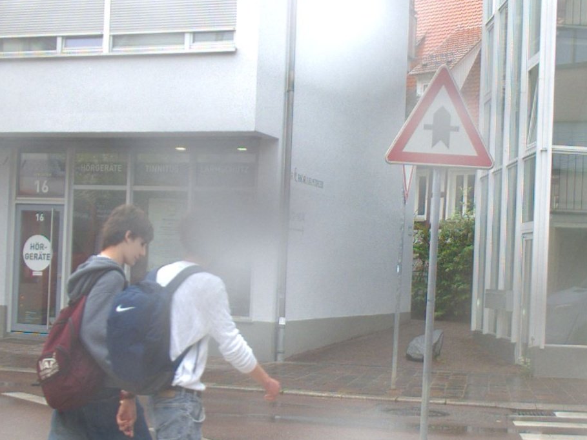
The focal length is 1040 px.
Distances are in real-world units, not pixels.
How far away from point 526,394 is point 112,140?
776cm

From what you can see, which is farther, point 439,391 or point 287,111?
point 287,111

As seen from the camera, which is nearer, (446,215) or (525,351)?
(525,351)

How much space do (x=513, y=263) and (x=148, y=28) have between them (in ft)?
24.1

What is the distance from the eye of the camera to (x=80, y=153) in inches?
763

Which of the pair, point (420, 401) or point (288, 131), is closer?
point (420, 401)

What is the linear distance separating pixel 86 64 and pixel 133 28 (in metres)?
0.94

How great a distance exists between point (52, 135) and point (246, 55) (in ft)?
12.3

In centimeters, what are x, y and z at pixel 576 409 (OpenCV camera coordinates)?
(354, 225, 1275)

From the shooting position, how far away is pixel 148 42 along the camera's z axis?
55.4 feet

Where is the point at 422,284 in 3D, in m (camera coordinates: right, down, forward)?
(3.30, 1.57, 26.51)

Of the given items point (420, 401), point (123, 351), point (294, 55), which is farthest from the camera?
point (294, 55)

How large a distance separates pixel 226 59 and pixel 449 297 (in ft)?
39.1

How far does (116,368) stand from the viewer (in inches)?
174

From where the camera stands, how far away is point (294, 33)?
665 inches

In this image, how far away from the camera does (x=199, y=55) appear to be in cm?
1626

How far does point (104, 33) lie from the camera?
1708 cm

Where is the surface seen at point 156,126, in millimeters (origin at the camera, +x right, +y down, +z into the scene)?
(-2120, -1377, 16465)

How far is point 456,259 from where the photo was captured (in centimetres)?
2623

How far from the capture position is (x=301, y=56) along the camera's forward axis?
17.5 m

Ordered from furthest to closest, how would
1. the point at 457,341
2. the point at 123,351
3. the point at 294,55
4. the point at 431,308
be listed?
the point at 431,308 > the point at 457,341 > the point at 294,55 > the point at 123,351

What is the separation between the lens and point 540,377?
51.4 ft

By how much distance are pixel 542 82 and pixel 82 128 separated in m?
7.31
